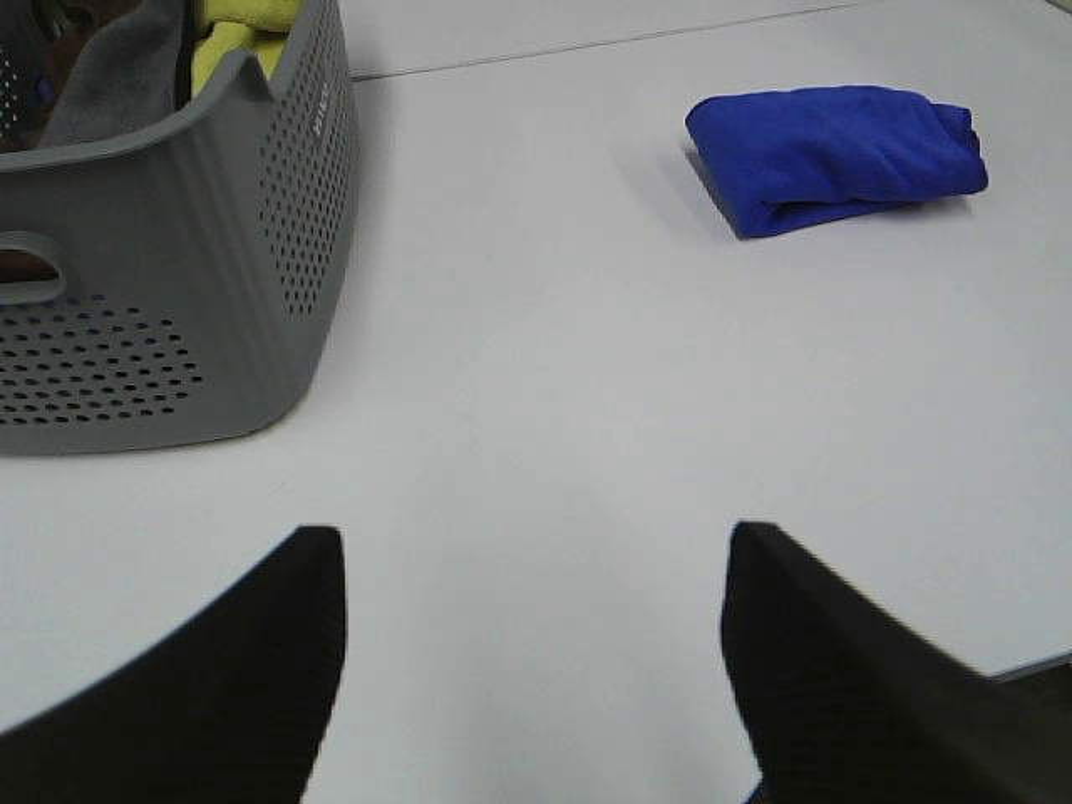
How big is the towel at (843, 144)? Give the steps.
Actual size ≈ 17.6 cm
Edges: (710, 172), (971, 118)
Size in the image = sqrt((971 - 710)^2 + (172 - 118)^2) = 267 px
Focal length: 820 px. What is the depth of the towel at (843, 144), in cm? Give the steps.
Depth = focal length * actual size / size in the image = 820 * 17.6 / 267 = 54.1 cm
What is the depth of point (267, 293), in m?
0.393
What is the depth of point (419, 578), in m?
0.394
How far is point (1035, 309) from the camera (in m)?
0.501
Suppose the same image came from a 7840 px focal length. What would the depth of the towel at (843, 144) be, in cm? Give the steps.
Depth = focal length * actual size / size in the image = 7840 * 17.6 / 267 = 516.8 cm
